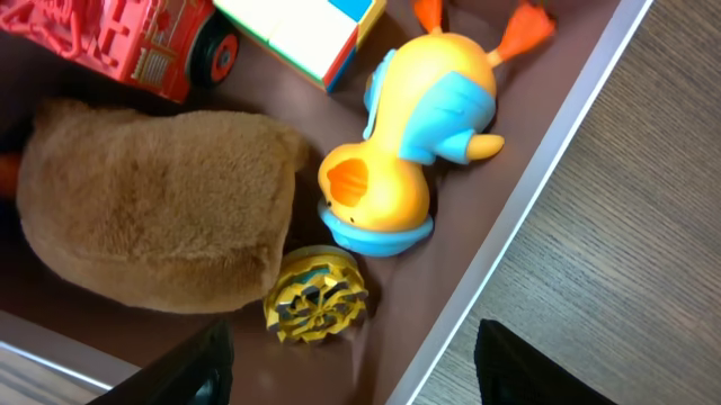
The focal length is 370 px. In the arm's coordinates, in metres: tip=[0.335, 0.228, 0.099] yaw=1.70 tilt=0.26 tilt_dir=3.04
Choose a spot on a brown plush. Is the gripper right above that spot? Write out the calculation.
Brown plush: pixel (156, 195)
Where the gripper would land: (348, 252)
Gap right in the picture ≈ -0.068 m
Gap up in the picture ≈ 0.031 m
Picture right, in the arm's axes = (cos(yaw), sin(yaw)) = (cos(1.70), sin(1.70)) = (-0.129, 0.992)
Picture up, in the arm's axes = (-sin(yaw), cos(yaw)) = (-0.992, -0.129)
Move = gap right × picture right + gap up × picture up = -0.068 × (-0.129, 0.992) + 0.031 × (-0.992, -0.129) = (-0.022, -0.071) m
Target = tip + move = (0.335, 0.228) + (-0.022, -0.071) = (0.313, 0.157) m
Distance to move = √((-0.022)² + (-0.071)²) = 0.074 m
Lined up (within 0.02 m)? 0.074 ≥ 0.02, so no
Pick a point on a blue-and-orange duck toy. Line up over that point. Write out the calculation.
Blue-and-orange duck toy: pixel (429, 100)
Where the gripper would land: (348, 252)
Gap right in the picture ≈ 0.033 m
Gap up in the picture ≈ 0.064 m
Picture right, in the arm's axes = (cos(yaw), sin(yaw)) = (cos(1.70), sin(1.70)) = (-0.129, 0.992)
Picture up, in the arm's axes = (-sin(yaw), cos(yaw)) = (-0.992, -0.129)
Move = gap right × picture right + gap up × picture up = 0.033 × (-0.129, 0.992) + 0.064 × (-0.992, -0.129) = (-0.068, 0.024) m
Target = tip + move = (0.335, 0.228) + (-0.068, 0.024) = (0.267, 0.252) m
Distance to move = √((-0.068)² + 0.024²) = 0.072 m
Lined up to begin with (within 0.02 m)? 0.072 ≥ 0.02, so no
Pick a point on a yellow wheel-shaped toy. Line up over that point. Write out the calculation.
Yellow wheel-shaped toy: pixel (313, 304)
Where the gripper would land: (348, 252)
Gap right in the picture ≈ -0.017 m
Gap up in the picture ≈ -0.030 m
Picture right, in the arm's axes = (cos(yaw), sin(yaw)) = (cos(1.70), sin(1.70)) = (-0.129, 0.992)
Picture up, in the arm's axes = (-sin(yaw), cos(yaw)) = (-0.992, -0.129)
Move = gap right × picture right + gap up × picture up = -0.017 × (-0.129, 0.992) + (-0.030) × (-0.992, -0.129) = (0.032, -0.013) m
Target = tip + move = (0.335, 0.228) + (0.032, -0.013) = (0.367, 0.215) m
Distance to move = √(0.032² + (-0.013)²) = 0.035 m
Lined up to begin with (within 0.02 m)? 0.035 ≥ 0.02, so no
